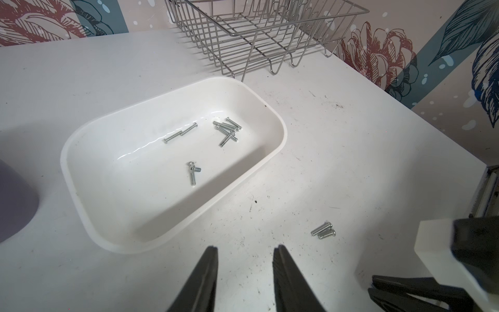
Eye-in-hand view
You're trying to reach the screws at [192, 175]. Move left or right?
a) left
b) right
a

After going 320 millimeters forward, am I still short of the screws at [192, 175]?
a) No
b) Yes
a

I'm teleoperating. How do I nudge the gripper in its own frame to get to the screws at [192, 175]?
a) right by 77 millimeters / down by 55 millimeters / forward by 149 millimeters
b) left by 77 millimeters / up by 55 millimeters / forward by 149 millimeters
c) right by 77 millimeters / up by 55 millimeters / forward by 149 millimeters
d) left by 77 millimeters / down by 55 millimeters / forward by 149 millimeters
d

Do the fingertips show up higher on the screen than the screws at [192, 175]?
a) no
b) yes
a

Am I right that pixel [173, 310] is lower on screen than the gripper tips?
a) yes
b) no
a

